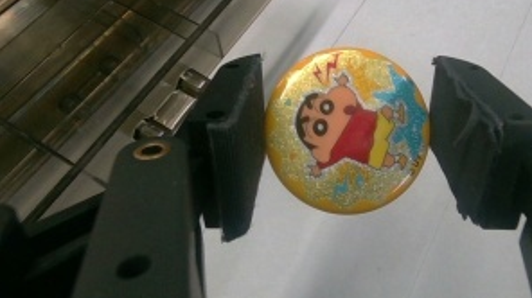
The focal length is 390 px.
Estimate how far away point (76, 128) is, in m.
0.19
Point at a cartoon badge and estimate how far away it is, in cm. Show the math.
Location: (345, 110)
Edge pixels: (347, 49), (347, 212)
Span in pixels = 212 − 49 = 163 px
Actual span ≈ 3.9 cm
Distance from the camera = focal length × actual span ÷ span in pixels = 390 × 3.9 ÷ 163 = 9.3 cm
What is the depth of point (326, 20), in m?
0.23
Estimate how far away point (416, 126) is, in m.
0.10
